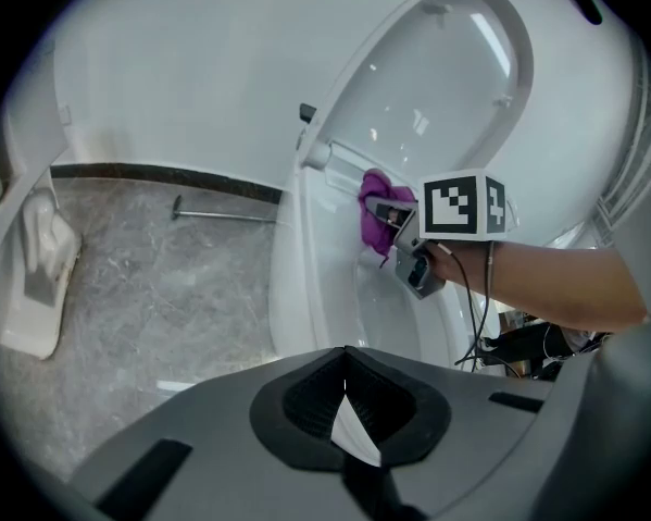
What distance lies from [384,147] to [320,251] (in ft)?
0.89

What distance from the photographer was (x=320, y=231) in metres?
0.22

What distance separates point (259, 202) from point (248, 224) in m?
0.15

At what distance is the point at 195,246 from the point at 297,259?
1.908 ft

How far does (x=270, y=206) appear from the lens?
2.664 ft

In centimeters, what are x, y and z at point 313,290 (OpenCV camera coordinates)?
(-1.3, 3.4, 18.1)

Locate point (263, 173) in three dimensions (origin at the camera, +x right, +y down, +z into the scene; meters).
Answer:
(-0.280, -0.387, 0.676)

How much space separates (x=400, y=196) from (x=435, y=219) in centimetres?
10.4

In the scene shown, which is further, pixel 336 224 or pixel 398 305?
pixel 398 305

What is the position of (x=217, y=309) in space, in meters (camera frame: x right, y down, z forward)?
(-0.368, 0.163, 0.503)

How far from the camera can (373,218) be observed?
0.25 m

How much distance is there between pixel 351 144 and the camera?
281 millimetres

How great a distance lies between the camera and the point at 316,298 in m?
0.18

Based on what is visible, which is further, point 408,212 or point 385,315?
point 385,315

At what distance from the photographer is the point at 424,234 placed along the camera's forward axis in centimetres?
15.4

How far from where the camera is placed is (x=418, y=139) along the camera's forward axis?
27.6cm

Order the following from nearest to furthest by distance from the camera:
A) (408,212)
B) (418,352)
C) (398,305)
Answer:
(408,212) < (418,352) < (398,305)

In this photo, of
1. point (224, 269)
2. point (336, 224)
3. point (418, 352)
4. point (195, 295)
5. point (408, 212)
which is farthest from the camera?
point (224, 269)

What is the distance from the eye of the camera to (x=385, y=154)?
30.5 cm

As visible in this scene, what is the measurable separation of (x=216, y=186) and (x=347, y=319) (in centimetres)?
84.9

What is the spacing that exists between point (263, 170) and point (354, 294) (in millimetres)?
703

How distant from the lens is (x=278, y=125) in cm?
50.4

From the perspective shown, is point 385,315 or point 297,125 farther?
point 297,125
